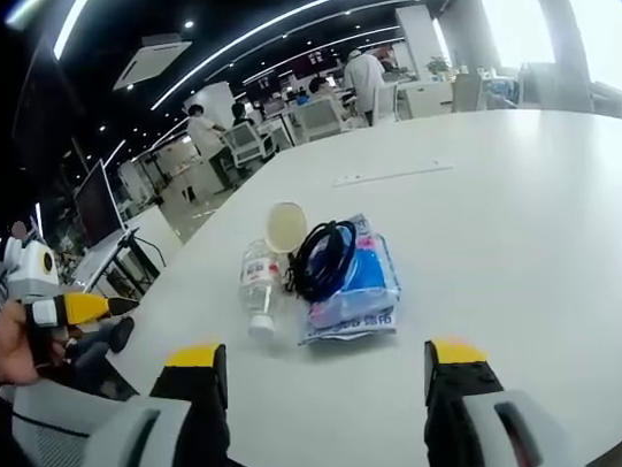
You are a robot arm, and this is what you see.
[INFO] the spot at pixel (221, 182) depth value: 379 cm.
[INFO] the spot at pixel (454, 189) depth (from camera): 39 cm.
[INFO] depth at the spot at pixel (365, 106): 219 cm.
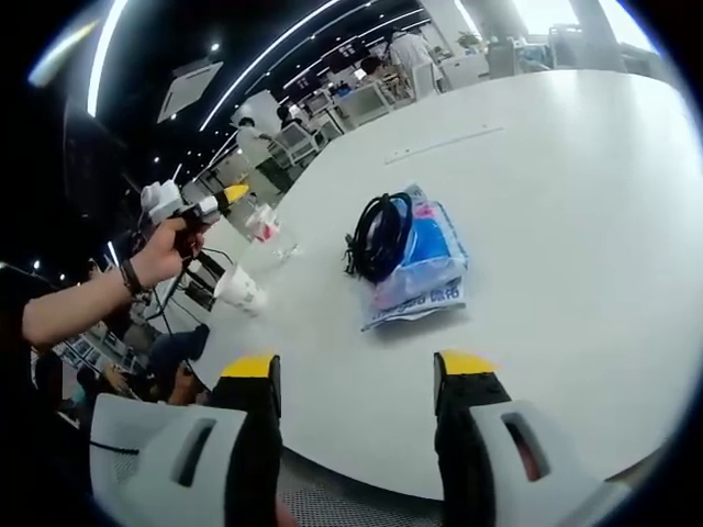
[INFO] the spot at pixel (335, 75) depth value: 256 cm.
[INFO] the spot at pixel (427, 260) depth (from camera): 20 cm.
[INFO] depth at the spot at pixel (268, 223): 40 cm.
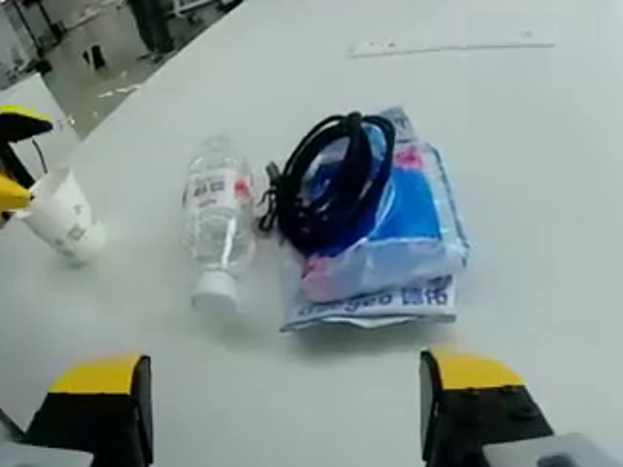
[INFO] the spot at pixel (50, 73) depth value: 407 cm.
[INFO] the spot at pixel (359, 84) depth (from camera): 46 cm.
[INFO] depth at the spot at pixel (241, 382): 24 cm.
